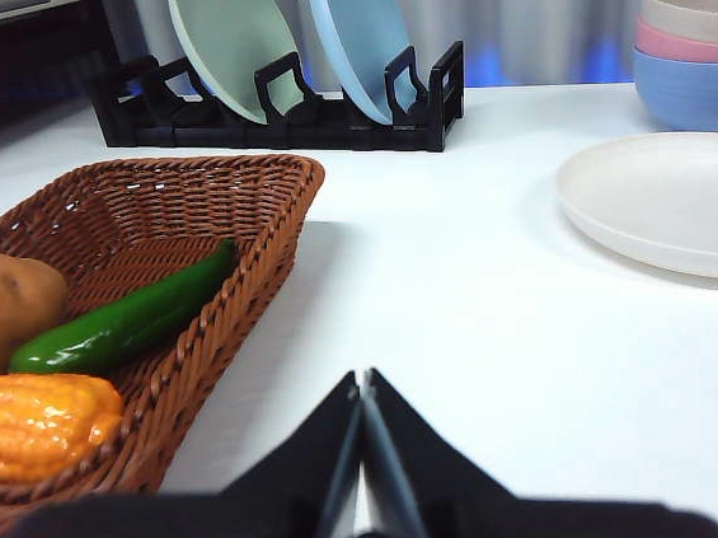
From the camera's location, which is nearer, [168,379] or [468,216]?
[168,379]

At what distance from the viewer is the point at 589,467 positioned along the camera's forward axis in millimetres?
236

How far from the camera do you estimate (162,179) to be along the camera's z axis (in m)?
0.426

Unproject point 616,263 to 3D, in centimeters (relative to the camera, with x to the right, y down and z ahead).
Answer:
(16.3, -0.3, 36.2)

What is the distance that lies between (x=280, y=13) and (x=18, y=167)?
1.160ft

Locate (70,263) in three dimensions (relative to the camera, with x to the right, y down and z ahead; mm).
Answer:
(-196, -3, 394)

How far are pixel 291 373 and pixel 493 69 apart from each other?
58.1cm

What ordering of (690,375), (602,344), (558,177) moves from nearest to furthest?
(690,375)
(602,344)
(558,177)

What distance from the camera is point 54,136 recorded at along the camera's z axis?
0.762 meters

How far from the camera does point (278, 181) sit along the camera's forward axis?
1.316ft

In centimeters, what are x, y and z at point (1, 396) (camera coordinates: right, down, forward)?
(-14.3, 5.1, 23.2)

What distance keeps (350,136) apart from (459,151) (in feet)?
0.377

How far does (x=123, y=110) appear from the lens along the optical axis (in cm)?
68.0

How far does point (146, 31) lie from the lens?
0.832 metres

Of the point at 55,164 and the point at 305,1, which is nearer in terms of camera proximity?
the point at 55,164

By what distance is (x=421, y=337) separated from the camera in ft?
1.054

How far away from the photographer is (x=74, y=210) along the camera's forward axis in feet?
1.340

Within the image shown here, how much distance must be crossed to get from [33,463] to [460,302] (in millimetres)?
232

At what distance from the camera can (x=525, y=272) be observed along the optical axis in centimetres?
36.5

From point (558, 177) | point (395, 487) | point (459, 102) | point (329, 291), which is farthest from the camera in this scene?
point (459, 102)

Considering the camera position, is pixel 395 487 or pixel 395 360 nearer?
pixel 395 487

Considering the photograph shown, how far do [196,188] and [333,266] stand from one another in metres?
0.117

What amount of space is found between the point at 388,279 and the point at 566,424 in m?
0.155
